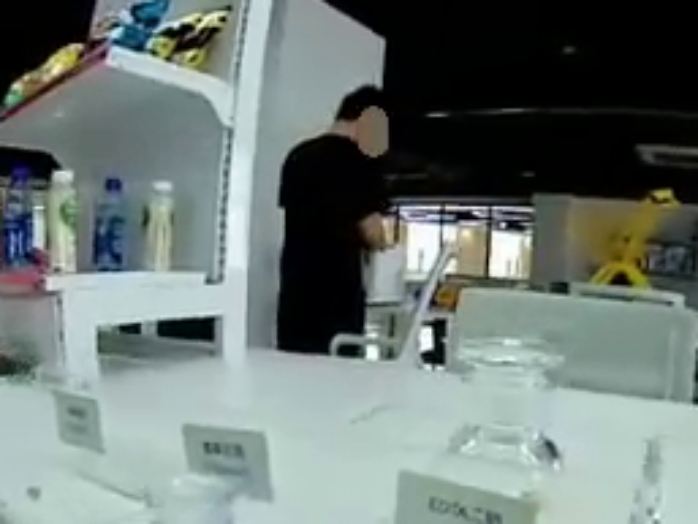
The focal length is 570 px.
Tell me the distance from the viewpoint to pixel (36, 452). ~49.8 cm
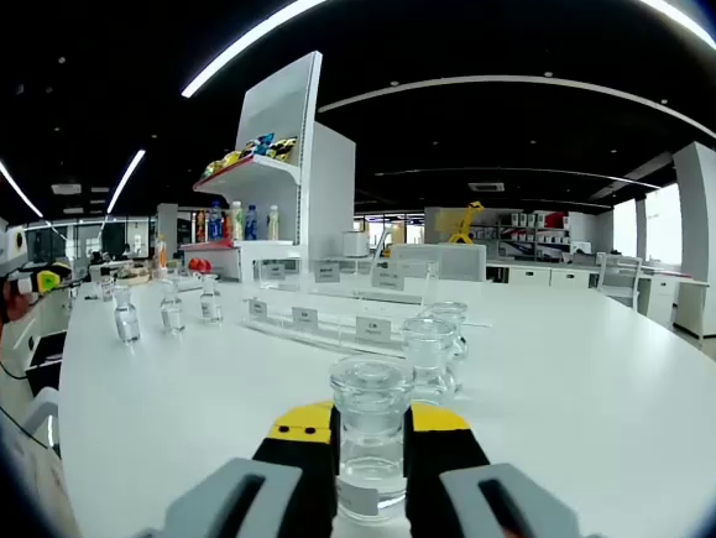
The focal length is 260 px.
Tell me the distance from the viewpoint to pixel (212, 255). ~108.3 cm
